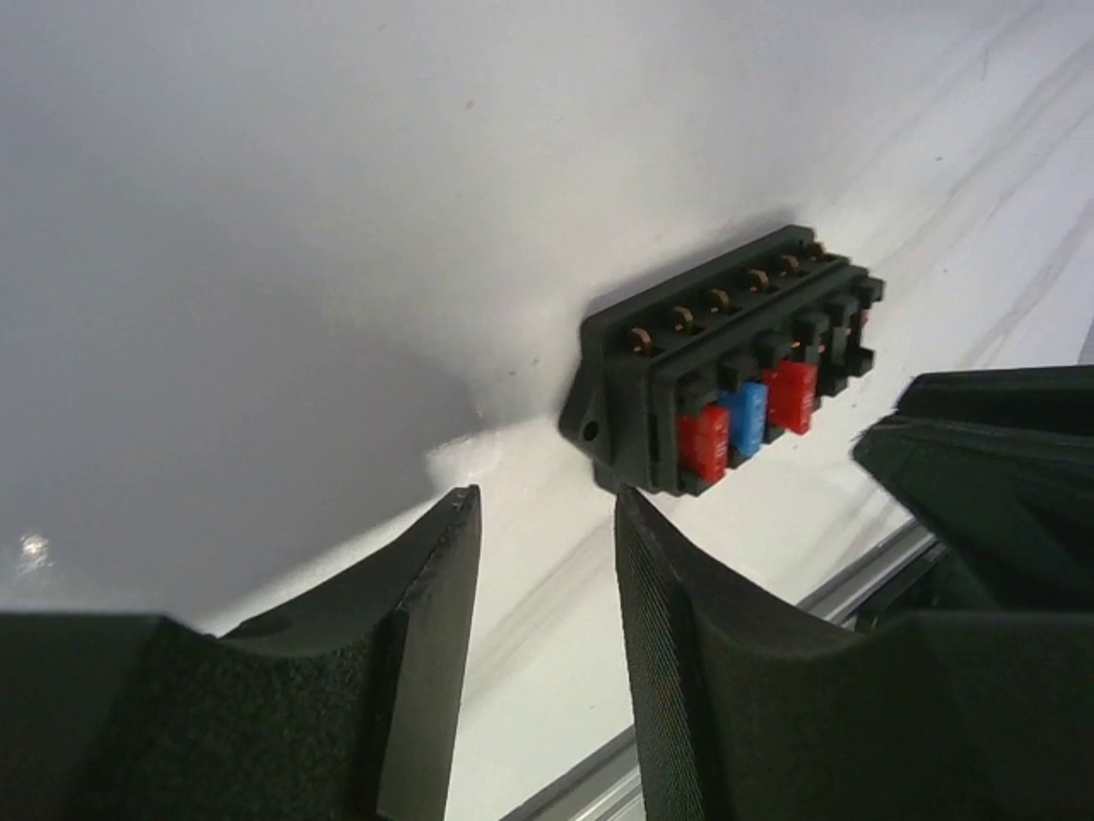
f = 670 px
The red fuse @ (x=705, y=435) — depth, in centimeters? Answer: 14
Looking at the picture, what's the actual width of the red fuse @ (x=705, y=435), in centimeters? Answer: 1
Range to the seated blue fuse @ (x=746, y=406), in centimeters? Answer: 15
